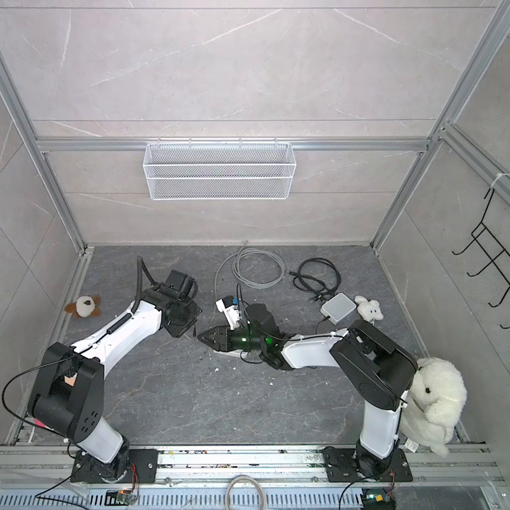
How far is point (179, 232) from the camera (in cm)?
124.7
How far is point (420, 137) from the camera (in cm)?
94.1
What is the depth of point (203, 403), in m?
0.850
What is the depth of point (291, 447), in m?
0.785
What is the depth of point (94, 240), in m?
1.252
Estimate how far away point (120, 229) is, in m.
1.216
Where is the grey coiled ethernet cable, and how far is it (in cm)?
(255, 268), 116.1 cm
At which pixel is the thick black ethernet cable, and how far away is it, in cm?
(318, 276), 113.1 cm
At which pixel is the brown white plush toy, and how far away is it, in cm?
(85, 306), 101.3 cm
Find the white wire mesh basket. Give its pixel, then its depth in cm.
(168, 163), 94.2 cm
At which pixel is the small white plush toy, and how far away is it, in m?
(369, 310), 1.003 m
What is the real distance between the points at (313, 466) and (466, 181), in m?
0.851
